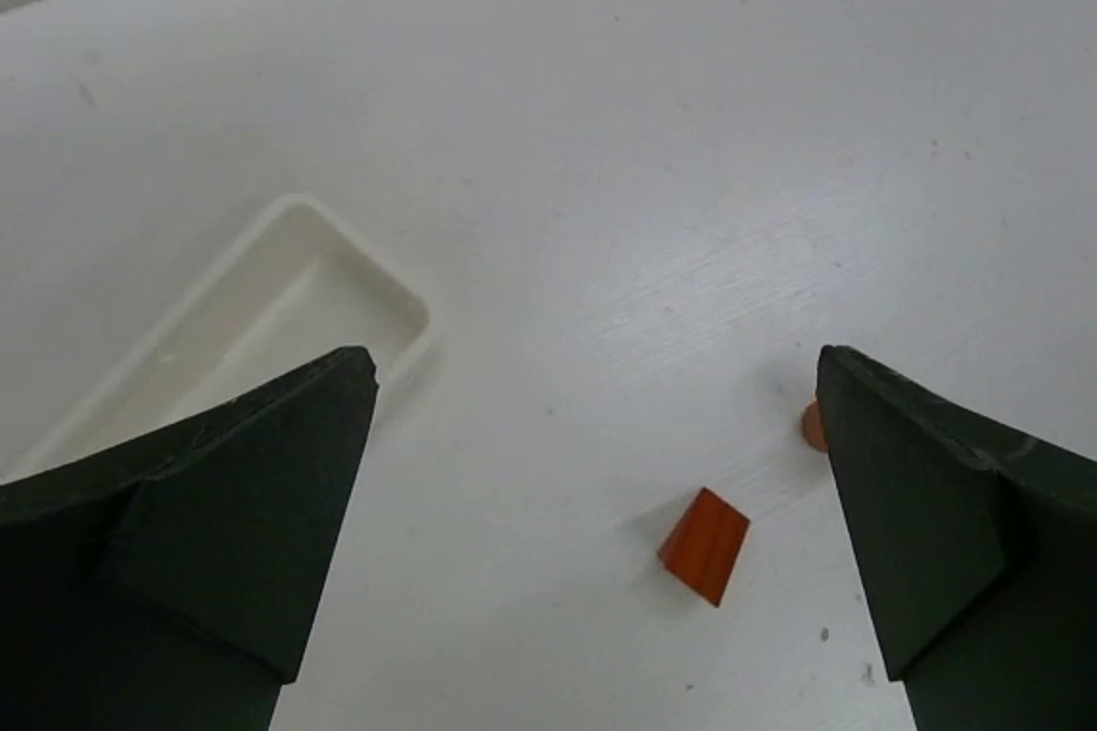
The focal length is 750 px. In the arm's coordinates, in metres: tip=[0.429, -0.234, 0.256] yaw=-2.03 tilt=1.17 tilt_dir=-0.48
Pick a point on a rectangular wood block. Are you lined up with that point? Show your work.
Rectangular wood block: pixel (700, 549)
Where the gripper would land, going straight down: (588, 442)
Gap right in the picture: about 0.053 m
Gap up in the picture: about -0.050 m
Picture right, in the arm's axes = (cos(yaw), sin(yaw)) = (cos(-2.03), sin(-2.03)) = (-0.443, -0.896)
Picture up, in the arm's axes = (-sin(yaw), cos(yaw)) = (0.896, -0.443)
Move = gap right * picture right + gap up * picture up = 0.053 * (-0.443, -0.896) + (-0.050) * (0.896, -0.443) = (-0.068, -0.025) m
Target = tip + move = (0.429, -0.234) + (-0.068, -0.025) = (0.361, -0.259) m
Distance to move = sqrt((-0.068)^2 + (-0.025)^2) = 0.072 m
Lined up (within 0.02 m)? 0.072 >= 0.02, so no
